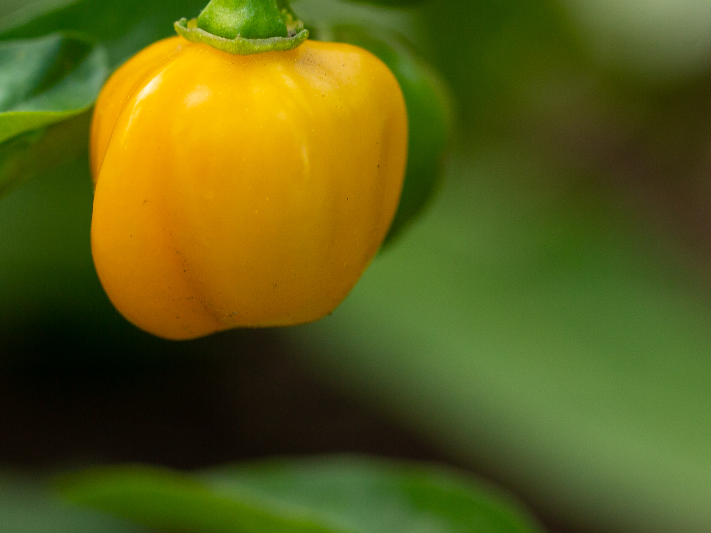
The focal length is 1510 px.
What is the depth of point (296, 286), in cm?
19.6
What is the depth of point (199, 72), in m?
0.196
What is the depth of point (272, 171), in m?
0.189
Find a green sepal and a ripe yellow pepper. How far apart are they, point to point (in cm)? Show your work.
Green sepal: at (241, 42), depth ≈ 19.9 cm
Ripe yellow pepper: at (241, 183), depth ≈ 19.0 cm
Difference across the image ≈ 1.8 cm
Depth difference = 19.9 - 19.0 = 0.9 cm
Total distance = √(difference across the image² + depth difference²) = √(1.8² + 0.9²) = 2.0 cm
